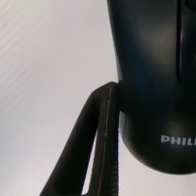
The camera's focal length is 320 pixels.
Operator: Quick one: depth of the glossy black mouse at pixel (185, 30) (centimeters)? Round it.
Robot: Approximately 10 cm
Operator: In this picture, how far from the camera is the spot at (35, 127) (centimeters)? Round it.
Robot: Approximately 28 cm
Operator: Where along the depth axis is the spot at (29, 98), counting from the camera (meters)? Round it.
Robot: Approximately 0.27 m
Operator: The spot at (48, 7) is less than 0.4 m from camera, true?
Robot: Yes
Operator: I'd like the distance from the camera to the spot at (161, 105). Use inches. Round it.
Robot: Approximately 4 in
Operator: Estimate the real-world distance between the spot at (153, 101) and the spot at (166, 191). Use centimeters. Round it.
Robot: Approximately 21 cm
